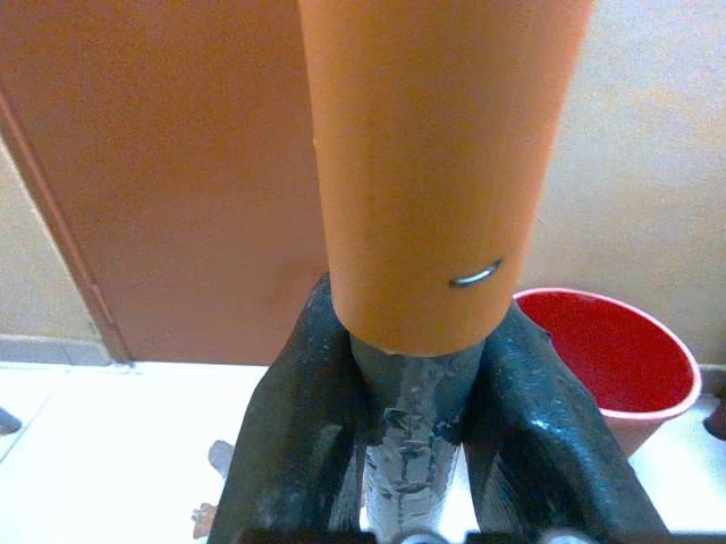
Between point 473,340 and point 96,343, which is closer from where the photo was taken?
point 473,340

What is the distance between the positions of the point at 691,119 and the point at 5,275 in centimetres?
122.3

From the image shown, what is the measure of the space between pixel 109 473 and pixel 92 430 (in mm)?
108

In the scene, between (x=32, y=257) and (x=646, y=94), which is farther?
(x=32, y=257)

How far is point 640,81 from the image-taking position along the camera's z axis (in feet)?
2.042

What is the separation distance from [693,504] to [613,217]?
0.512 metres

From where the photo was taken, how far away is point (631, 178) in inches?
28.00

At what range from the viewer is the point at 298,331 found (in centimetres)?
7.0

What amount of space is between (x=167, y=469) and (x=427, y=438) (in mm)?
911

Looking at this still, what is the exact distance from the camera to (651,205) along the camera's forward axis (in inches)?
29.12

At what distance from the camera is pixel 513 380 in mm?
63

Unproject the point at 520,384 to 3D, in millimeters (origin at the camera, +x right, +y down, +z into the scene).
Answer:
(20, 15, 62)

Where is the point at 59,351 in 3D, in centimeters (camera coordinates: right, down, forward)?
(-67.6, 17.1, 100.1)

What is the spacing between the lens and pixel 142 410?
92.5 centimetres

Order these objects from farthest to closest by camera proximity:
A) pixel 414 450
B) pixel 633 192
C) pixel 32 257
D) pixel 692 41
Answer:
pixel 32 257 > pixel 633 192 > pixel 692 41 > pixel 414 450

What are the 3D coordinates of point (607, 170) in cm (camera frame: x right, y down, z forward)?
(36.6, -15.8, 70.4)

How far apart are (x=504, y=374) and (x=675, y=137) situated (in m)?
0.770

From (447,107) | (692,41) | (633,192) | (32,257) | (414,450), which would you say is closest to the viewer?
(447,107)

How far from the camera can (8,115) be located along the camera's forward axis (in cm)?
72.1

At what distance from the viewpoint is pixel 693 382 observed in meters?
0.651

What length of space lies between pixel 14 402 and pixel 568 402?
1183 mm

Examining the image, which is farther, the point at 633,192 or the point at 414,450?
the point at 633,192

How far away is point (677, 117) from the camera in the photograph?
2.136ft
